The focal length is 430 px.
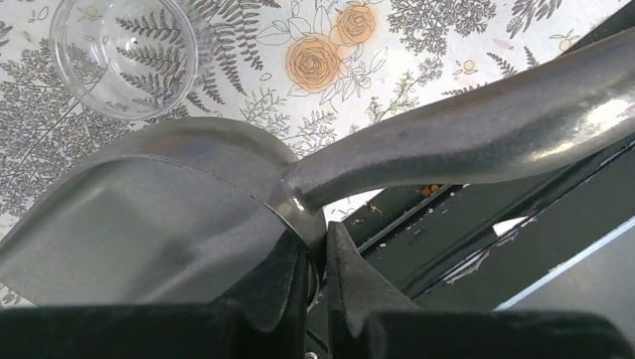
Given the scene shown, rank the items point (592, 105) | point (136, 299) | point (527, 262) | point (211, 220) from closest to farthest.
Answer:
point (592, 105) < point (211, 220) < point (136, 299) < point (527, 262)

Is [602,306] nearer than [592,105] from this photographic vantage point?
No

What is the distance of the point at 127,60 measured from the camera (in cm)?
31.4

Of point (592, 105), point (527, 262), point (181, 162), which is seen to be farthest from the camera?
point (527, 262)

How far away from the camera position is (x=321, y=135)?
33.6cm

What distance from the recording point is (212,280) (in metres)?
0.154

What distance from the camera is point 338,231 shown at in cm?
12.8

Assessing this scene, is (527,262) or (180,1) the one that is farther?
(527,262)

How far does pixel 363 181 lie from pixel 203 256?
0.073 m

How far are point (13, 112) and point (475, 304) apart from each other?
41.1 cm

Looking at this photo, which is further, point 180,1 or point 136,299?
point 180,1

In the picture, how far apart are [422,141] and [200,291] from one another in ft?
0.340

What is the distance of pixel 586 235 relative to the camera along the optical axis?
369 mm

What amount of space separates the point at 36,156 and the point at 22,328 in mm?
362

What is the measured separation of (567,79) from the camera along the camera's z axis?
7.5 cm

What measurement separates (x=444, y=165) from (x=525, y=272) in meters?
0.342

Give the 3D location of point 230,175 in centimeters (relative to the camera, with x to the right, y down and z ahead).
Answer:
(-2.2, -0.1, 11.3)

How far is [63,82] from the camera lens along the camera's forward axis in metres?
0.318

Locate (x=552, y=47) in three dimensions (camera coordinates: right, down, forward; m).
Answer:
(0.176, -0.099, 0.318)

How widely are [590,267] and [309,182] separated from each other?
0.373m

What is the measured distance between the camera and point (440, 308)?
1.279 feet

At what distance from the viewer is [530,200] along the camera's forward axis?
359mm

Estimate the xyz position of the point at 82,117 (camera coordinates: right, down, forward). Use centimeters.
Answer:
(-17.8, -4.7, 32.7)
